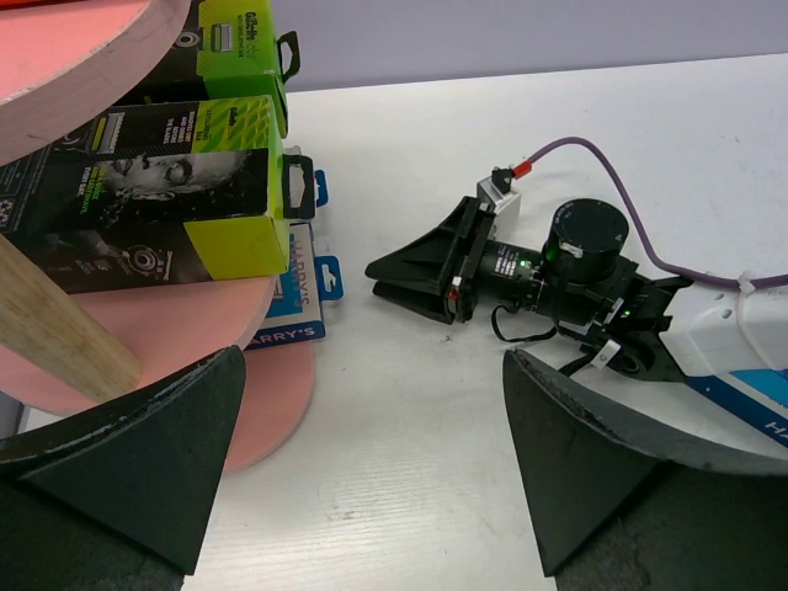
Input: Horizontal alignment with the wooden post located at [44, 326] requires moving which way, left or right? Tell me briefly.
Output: Left for the wooden post located at [44, 326].
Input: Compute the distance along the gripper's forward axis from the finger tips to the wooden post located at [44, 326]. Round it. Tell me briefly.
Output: About 3 cm.
